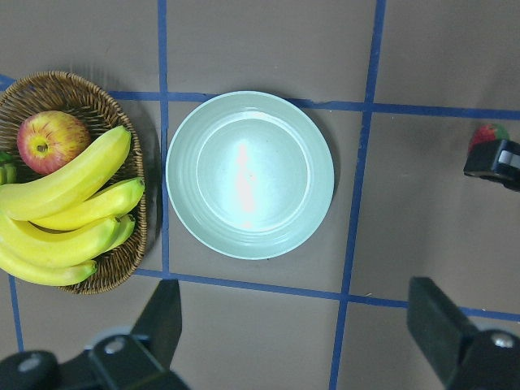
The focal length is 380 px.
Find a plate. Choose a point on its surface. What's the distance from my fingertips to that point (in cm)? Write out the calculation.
Where the fingertips would meet: at (293, 286), depth ≈ 15.9 cm
Plate: at (249, 173), depth ≈ 45.2 cm
Forward = object depth - fingertip depth = 45.2 - 15.9 = 29.3 cm
Right of the fingertips ≈ -3.2 cm
Down from the fingertips ≈ -6.3 cm
Straight-line distance = √(forward² + right² + down²) = √(29.3² + (-3.2)² + (-6.3)²) = 30.1 cm
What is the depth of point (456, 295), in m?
0.460
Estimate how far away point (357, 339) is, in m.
0.495
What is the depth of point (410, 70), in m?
0.404
